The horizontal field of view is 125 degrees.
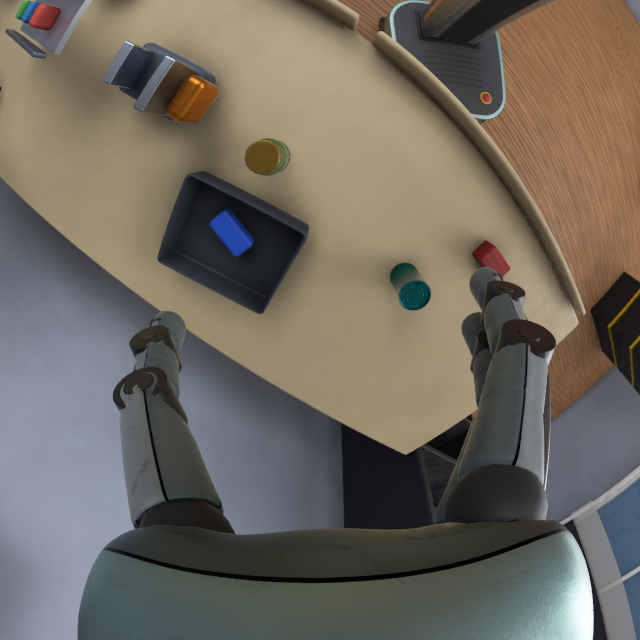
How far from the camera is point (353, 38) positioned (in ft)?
0.833

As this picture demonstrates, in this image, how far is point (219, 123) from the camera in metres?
0.320

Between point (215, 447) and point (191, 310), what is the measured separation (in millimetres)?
491

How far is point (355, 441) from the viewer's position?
0.941 metres

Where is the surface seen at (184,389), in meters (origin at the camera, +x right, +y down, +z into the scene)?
(-0.422, 0.216, 0.829)

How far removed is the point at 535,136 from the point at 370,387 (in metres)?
1.397

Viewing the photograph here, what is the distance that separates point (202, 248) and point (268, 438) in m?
0.723

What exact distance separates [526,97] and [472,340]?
1.527m

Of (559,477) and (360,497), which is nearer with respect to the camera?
(360,497)

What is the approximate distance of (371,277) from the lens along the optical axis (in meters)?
0.439

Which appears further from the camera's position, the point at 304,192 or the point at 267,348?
the point at 267,348

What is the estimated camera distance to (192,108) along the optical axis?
0.807ft

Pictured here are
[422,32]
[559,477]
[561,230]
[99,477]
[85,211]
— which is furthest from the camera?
[559,477]

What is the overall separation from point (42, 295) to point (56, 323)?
121 millimetres

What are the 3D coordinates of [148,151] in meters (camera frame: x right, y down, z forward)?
(-0.254, -0.250, 0.333)

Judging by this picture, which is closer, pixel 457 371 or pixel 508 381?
pixel 508 381

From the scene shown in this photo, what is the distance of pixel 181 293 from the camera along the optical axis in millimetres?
460

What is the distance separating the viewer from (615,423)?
1423 mm

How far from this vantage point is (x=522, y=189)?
317 millimetres

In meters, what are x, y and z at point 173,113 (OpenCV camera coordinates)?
(-0.162, -0.229, 0.240)

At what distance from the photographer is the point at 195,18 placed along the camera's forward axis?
0.225m

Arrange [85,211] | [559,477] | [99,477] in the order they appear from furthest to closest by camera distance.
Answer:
[559,477]
[99,477]
[85,211]

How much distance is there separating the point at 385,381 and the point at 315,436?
64.4cm
